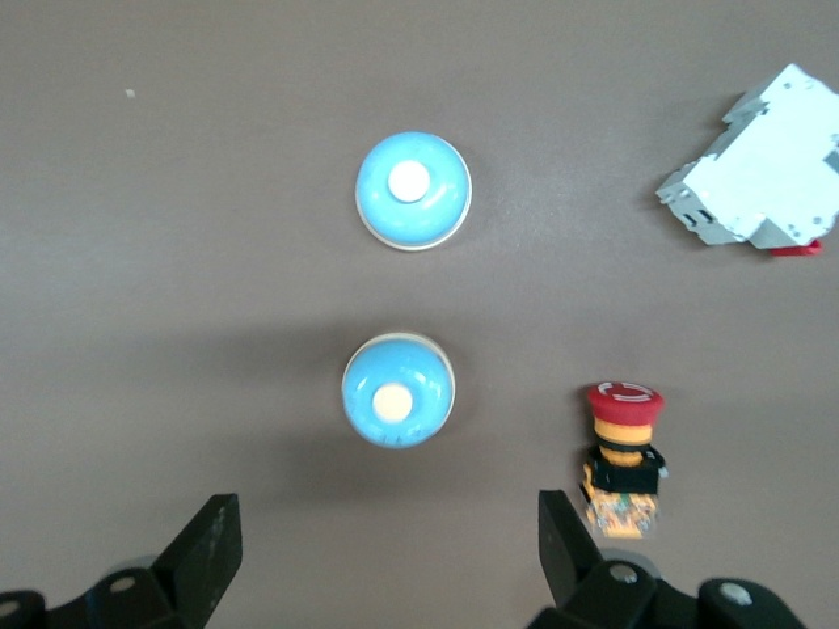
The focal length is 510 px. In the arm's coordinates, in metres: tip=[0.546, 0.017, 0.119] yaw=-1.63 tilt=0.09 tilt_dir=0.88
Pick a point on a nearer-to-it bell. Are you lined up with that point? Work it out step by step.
Nearer-to-it bell: pixel (400, 391)
Going straight down, the gripper lands at: (413, 419)
Error right in the picture ≈ -0.006 m
Error up in the picture ≈ 0.016 m
Picture right, in the arm's axes = (cos(yaw), sin(yaw)) = (cos(-1.63), sin(-1.63)) = (-0.059, -0.998)
Picture up, in the arm's axes = (-sin(yaw), cos(yaw)) = (0.998, -0.059)
Move = error right × picture right + error up × picture up = -0.006 × (-0.059, -0.998) + 0.016 × (0.998, -0.059) = (0.016, 0.005) m
Target = tip + move = (0.546, 0.017) + (0.016, 0.005) = (0.562, 0.022) m
Length of the move = √(0.016² + 0.005²) = 0.017 m
Lined up (within 0.02 m)? 0.017 < 0.02, so yes
